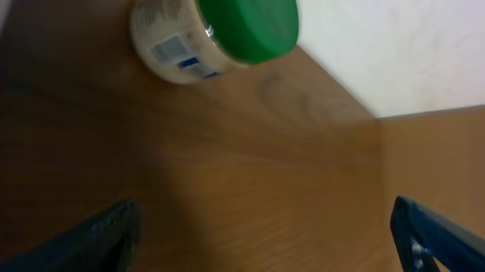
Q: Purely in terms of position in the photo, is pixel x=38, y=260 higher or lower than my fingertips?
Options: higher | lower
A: lower
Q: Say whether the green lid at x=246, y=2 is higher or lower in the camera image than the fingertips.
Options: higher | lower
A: higher
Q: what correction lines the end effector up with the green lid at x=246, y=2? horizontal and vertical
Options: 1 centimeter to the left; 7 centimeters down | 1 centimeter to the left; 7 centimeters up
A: 1 centimeter to the left; 7 centimeters up
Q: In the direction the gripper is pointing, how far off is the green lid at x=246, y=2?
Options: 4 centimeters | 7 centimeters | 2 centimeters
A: 7 centimeters
